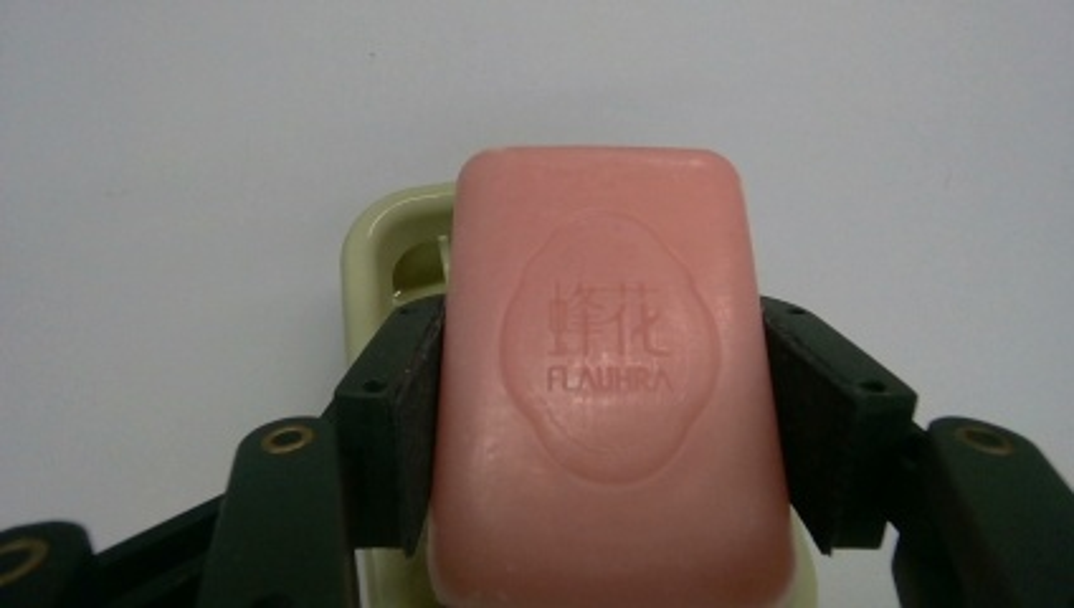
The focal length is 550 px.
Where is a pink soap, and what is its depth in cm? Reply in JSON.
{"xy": [609, 492], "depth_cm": 7.2}
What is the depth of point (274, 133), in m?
0.187
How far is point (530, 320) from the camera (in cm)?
8.0
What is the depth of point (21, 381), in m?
0.147
